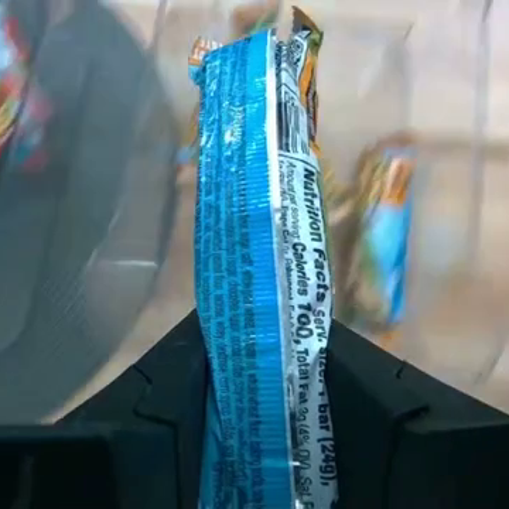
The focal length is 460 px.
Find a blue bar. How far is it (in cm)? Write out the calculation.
Pixel: (256, 242)
Opposite edges: (195, 269), (328, 268)
Apparent size = √((328 − 195)² + (269 − 268)²) = 133 px
Real size ≈ 2.5 cm
Distance from the camera = focal length × real size ÷ apparent size = 460 × 2.5 ÷ 133 = 8.6 cm
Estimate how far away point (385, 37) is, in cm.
32.7
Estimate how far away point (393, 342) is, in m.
0.285
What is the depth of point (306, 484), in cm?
7.7
